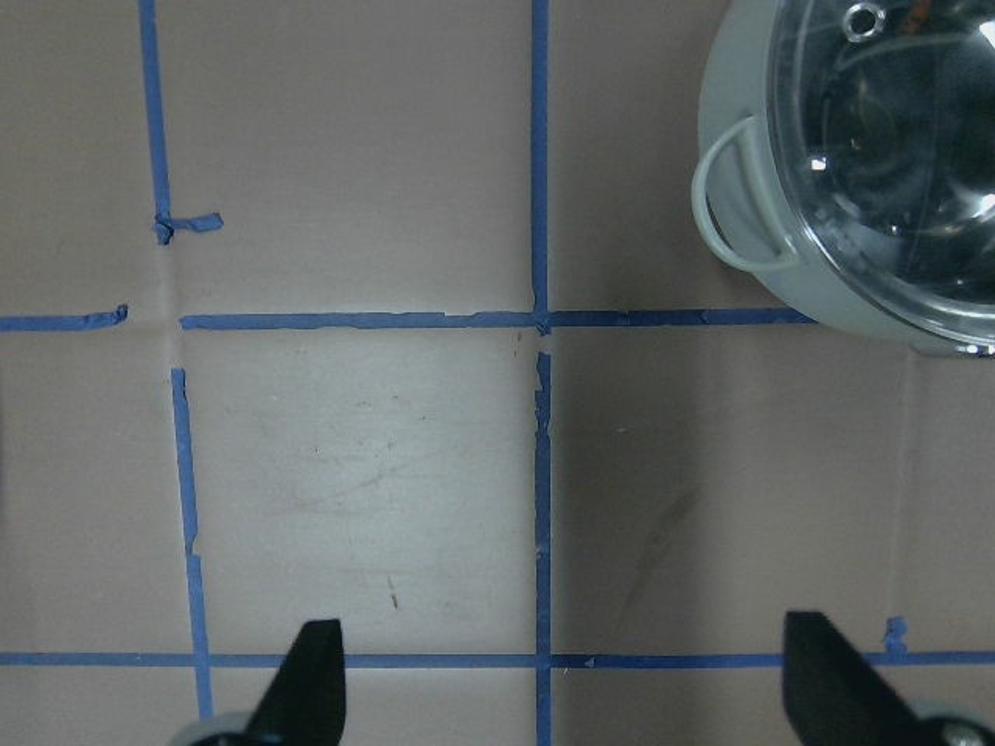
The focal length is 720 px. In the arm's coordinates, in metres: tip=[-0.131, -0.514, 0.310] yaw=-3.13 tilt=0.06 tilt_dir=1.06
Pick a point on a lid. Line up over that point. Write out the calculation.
Lid: pixel (904, 132)
Where the gripper would land: (534, 389)
Error right in the image ≈ 0.206 m
Error up in the image ≈ 0.152 m
Image right, in the arm's axes = (cos(yaw), sin(yaw)) = (cos(-3.13), sin(-3.13)) = (-1.000, -0.012)
Image up, in the arm's axes = (-sin(yaw), cos(yaw)) = (0.012, -1.000)
Move = error right × image right + error up × image up = 0.206 × (-1.000, -0.012) + 0.152 × (0.012, -1.000) = (-0.204, -0.154) m
Goal = tip + move = (-0.131, -0.514) + (-0.204, -0.154) = (-0.335, -0.668) m
Length of the move = √((-0.204)² + (-0.154)²) = 0.256 m
Lined up already (within 0.02 m)? 0.256 ≥ 0.02, so no
